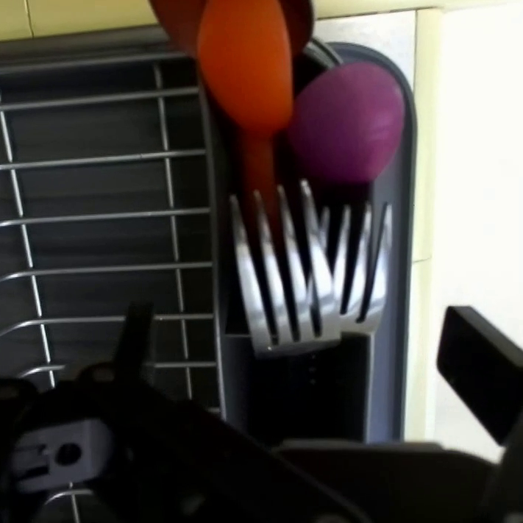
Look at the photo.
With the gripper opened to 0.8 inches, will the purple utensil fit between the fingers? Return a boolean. False
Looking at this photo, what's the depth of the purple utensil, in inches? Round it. ~6 inches
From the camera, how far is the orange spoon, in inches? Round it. ~6 inches
